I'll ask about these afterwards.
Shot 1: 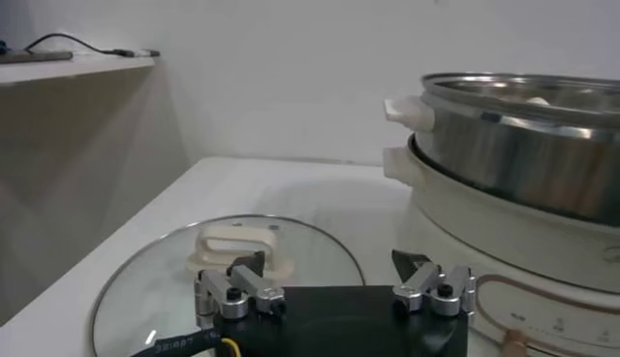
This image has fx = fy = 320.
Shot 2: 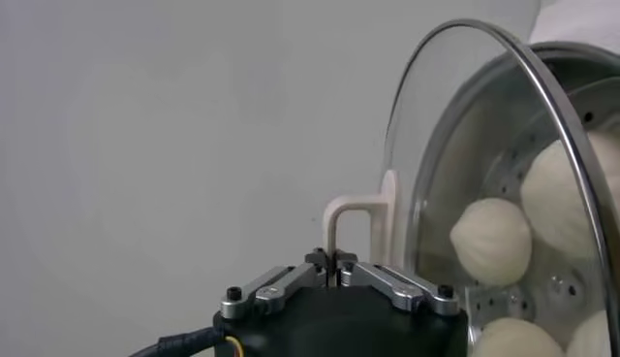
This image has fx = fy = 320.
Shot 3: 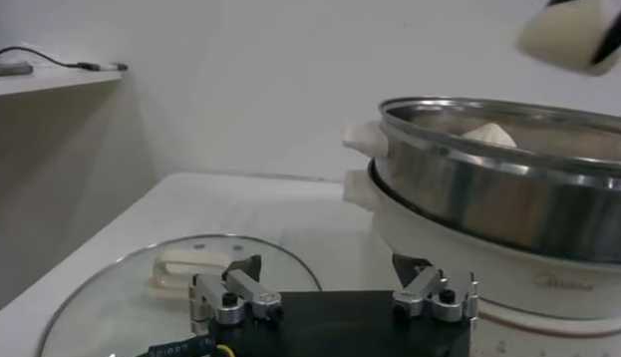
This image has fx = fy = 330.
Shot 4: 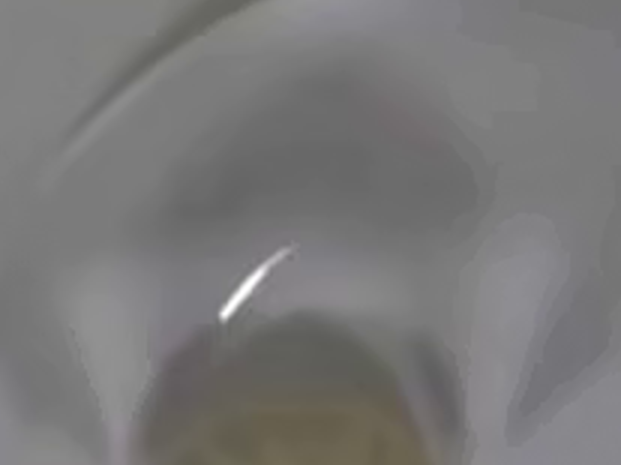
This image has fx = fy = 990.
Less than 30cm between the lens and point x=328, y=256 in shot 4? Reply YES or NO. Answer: YES
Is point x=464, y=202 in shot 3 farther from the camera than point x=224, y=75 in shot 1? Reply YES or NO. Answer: NO
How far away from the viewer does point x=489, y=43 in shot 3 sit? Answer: 59.9cm
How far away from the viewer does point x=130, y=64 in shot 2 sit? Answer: 51.4cm
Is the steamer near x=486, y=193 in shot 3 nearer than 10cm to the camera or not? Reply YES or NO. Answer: NO
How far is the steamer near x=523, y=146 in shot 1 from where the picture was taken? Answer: 22.6cm
